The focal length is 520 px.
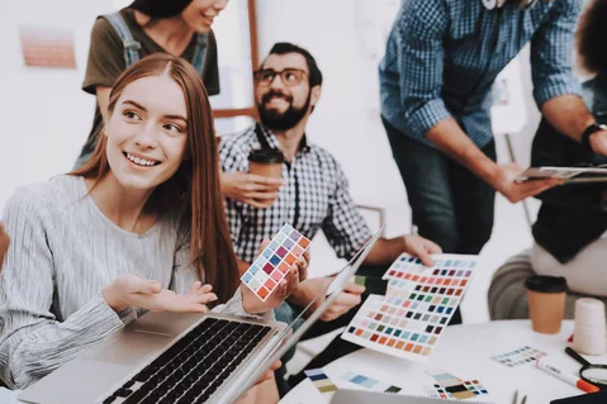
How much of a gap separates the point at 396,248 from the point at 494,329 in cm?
33

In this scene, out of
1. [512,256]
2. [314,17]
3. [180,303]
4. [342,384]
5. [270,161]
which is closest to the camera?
[180,303]

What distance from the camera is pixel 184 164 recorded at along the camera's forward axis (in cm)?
100

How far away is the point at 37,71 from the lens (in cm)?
94

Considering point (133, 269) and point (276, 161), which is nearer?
point (133, 269)

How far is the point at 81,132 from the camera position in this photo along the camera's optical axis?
3.28ft

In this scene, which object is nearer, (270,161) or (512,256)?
(270,161)

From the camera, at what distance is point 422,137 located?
5.23 ft

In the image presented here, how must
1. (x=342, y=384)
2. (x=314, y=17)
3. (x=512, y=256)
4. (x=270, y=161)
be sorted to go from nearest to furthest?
(x=342, y=384)
(x=270, y=161)
(x=314, y=17)
(x=512, y=256)

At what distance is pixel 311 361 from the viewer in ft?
5.90

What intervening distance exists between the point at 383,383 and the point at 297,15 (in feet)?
3.34

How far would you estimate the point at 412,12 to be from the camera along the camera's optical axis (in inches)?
59.1

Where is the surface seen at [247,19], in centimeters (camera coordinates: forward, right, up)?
(133, -14, 47)

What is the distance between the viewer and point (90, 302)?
86cm

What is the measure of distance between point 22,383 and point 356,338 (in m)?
0.63

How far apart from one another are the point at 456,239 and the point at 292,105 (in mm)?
689

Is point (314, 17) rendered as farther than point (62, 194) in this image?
Yes

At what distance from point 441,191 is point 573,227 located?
44cm

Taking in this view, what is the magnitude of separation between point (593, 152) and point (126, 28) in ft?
4.39

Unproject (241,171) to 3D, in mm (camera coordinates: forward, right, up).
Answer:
(1384, -167, 82)

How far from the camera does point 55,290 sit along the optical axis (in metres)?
0.92

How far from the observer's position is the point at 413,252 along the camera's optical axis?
4.45 ft

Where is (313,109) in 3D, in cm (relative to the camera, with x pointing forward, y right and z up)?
(156, 3, 28)
